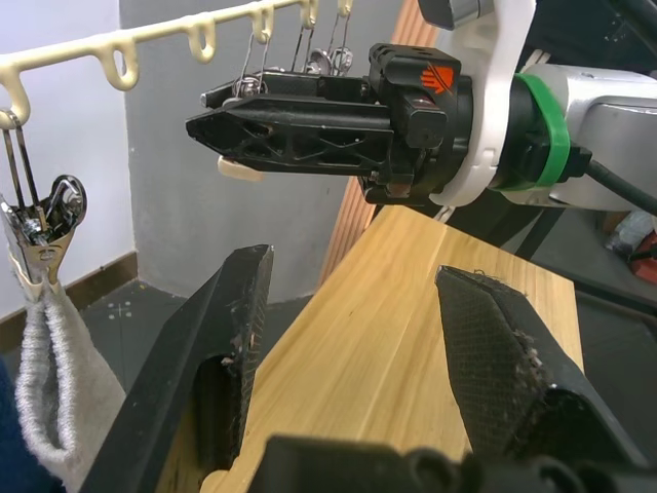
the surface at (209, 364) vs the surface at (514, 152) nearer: The surface at (209, 364)
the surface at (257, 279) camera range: 7.8cm
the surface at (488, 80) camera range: 13.7cm
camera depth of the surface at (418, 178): 14.8cm
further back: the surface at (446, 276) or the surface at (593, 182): The surface at (593, 182)
